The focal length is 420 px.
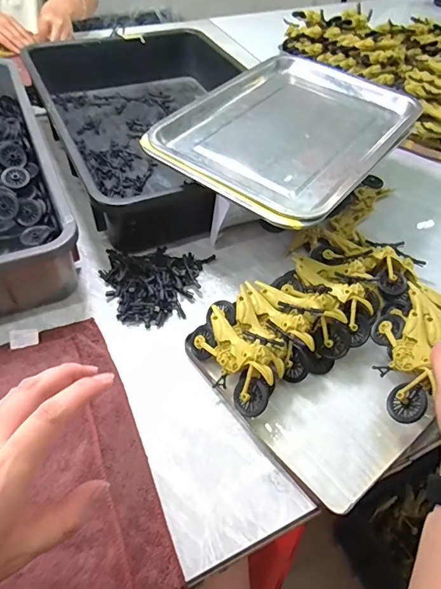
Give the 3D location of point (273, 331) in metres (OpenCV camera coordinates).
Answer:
(0.056, 0.039, 0.438)

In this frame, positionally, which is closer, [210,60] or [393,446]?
[393,446]

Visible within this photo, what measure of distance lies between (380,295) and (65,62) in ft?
2.368

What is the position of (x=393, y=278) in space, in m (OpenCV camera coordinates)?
(0.209, -0.020, 0.503)

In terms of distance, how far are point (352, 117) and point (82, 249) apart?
438 millimetres

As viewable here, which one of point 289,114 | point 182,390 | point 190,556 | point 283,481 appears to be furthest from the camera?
point 289,114

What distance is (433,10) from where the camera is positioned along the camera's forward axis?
134.5cm

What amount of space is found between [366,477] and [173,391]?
0.206 m

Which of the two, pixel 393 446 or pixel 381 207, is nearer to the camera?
pixel 393 446

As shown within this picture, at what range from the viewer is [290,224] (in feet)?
1.494

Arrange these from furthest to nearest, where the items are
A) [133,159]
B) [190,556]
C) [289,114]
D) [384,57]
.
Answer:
1. [384,57]
2. [133,159]
3. [289,114]
4. [190,556]

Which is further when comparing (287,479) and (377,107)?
(377,107)

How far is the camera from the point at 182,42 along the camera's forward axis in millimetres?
856

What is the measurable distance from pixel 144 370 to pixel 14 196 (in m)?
0.321

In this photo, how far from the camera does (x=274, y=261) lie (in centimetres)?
58.6

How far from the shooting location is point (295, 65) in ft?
2.252

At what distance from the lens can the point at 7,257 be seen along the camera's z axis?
425mm

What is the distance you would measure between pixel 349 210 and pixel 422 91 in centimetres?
29.6

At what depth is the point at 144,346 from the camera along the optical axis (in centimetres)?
47.7

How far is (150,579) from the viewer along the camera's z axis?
332mm

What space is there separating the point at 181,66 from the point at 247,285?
65.5 centimetres

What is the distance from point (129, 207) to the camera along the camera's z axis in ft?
1.641

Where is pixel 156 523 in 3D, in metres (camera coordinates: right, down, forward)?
(-0.056, 0.198, 0.358)
